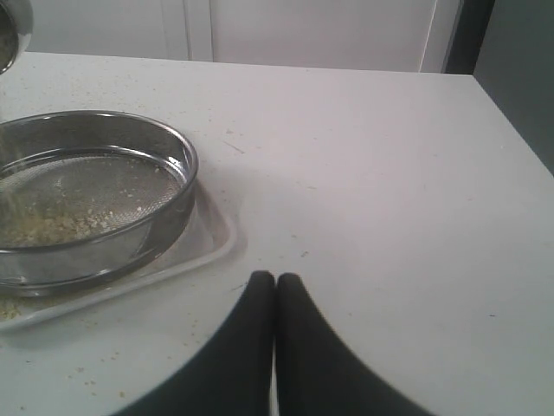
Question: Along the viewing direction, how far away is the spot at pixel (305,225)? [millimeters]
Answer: 395 mm.

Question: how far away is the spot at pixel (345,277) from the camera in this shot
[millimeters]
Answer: 345 mm.

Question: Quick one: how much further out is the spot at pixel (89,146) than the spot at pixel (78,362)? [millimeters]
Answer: 168 mm.

